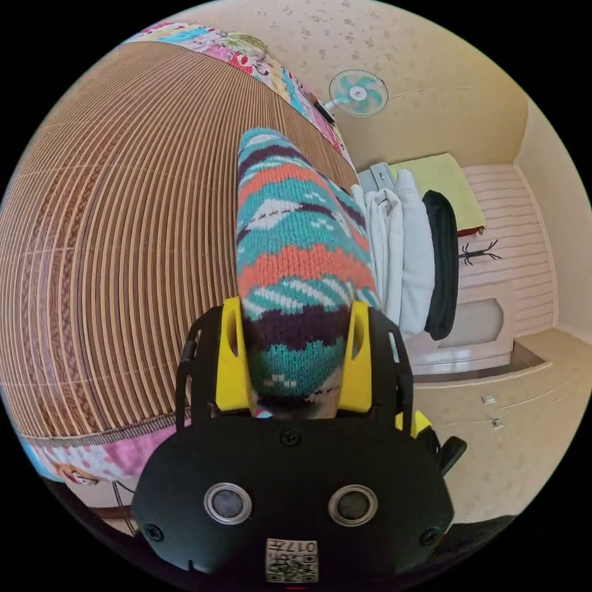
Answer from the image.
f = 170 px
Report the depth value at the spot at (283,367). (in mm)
~89 mm

